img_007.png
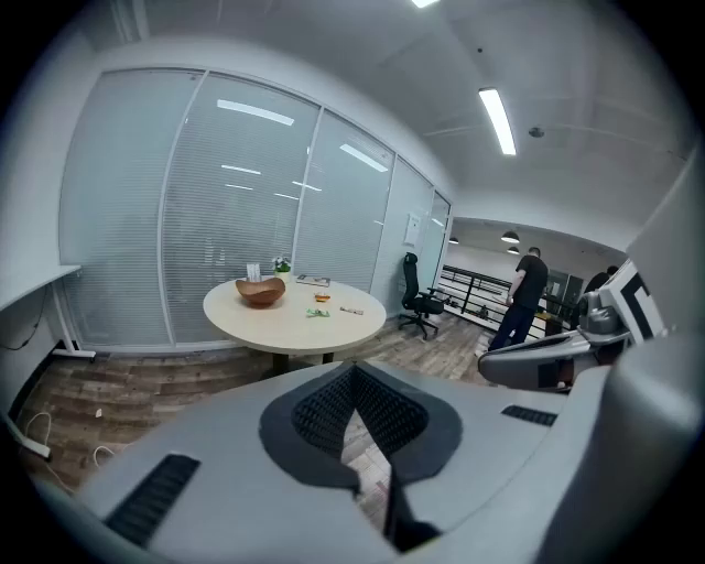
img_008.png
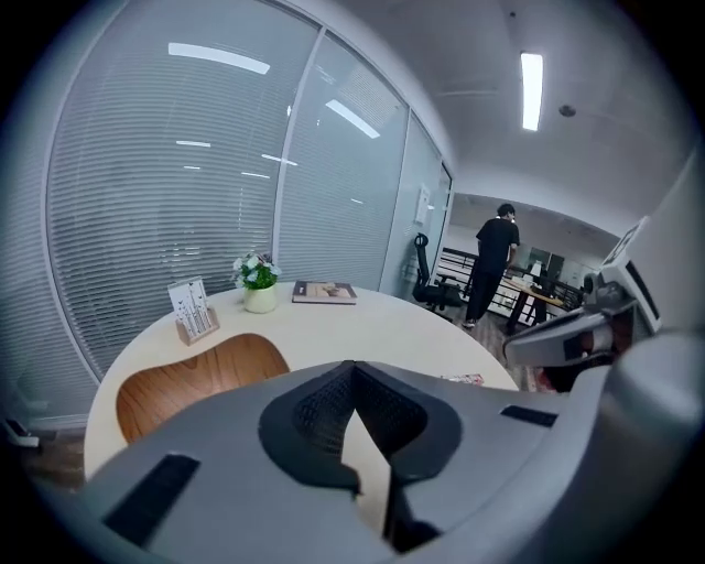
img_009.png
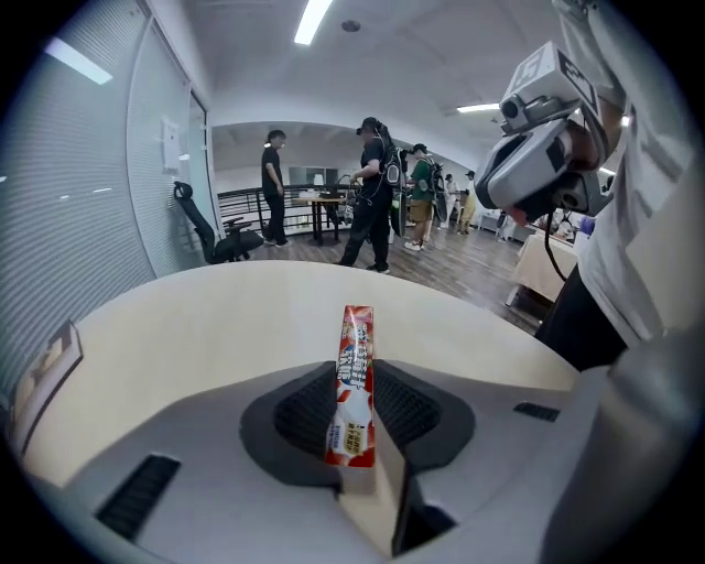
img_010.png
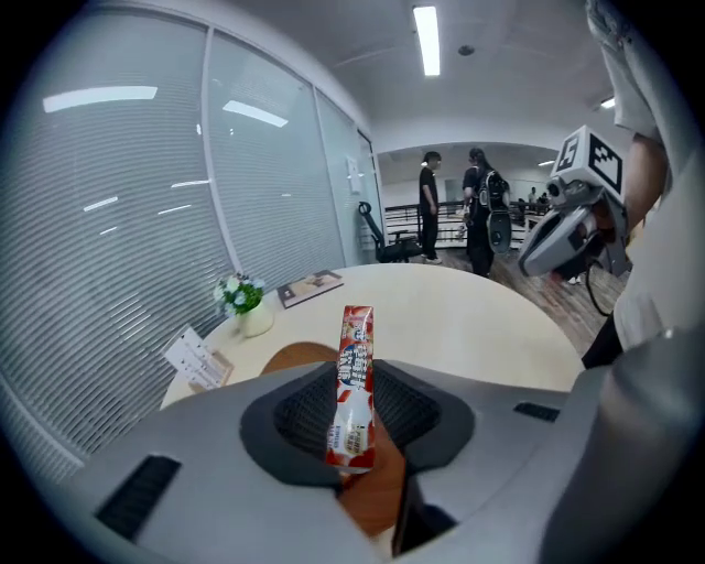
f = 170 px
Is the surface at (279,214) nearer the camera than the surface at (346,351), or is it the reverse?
surface at (346,351)
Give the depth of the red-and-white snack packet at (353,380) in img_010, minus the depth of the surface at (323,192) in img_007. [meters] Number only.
-1.32
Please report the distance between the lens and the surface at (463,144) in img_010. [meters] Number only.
2.26
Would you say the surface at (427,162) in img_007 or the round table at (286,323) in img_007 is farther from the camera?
surface at (427,162) in img_007
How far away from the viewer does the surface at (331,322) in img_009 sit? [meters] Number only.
0.18
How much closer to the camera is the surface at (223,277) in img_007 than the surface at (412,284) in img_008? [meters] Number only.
1.29
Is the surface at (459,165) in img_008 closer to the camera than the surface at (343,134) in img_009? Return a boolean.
true
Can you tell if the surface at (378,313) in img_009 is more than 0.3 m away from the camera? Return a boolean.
false
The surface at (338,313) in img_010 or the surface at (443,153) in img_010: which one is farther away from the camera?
surface at (443,153) in img_010
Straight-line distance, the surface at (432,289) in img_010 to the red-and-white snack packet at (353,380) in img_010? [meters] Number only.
0.46
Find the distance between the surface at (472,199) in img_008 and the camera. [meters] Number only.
2.70
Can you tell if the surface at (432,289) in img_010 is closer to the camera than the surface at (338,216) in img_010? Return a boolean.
true
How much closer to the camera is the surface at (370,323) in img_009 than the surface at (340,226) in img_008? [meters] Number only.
0.93
